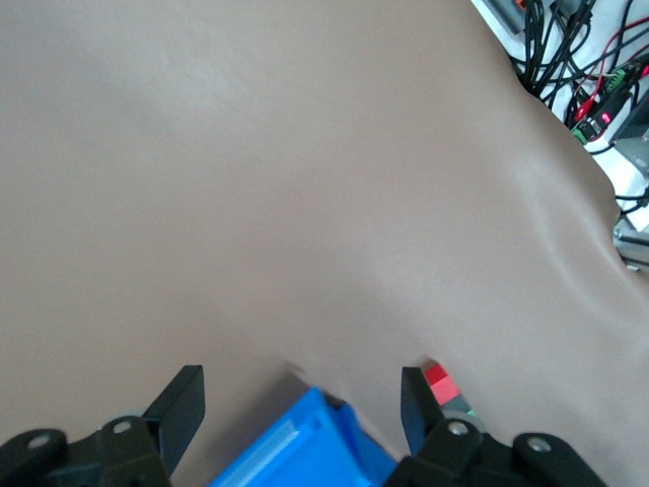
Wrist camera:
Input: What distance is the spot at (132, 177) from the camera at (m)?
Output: Roughly 0.458 m.
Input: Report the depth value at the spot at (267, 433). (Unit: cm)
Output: Somewhere near 47.7 cm.
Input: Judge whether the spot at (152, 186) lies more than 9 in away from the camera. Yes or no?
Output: yes
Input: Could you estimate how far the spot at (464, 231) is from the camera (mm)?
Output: 526 mm, roughly.
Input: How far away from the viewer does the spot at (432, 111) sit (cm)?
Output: Approximately 48.9 cm.
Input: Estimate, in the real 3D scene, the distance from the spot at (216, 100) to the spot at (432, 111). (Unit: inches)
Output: ~10.3 in
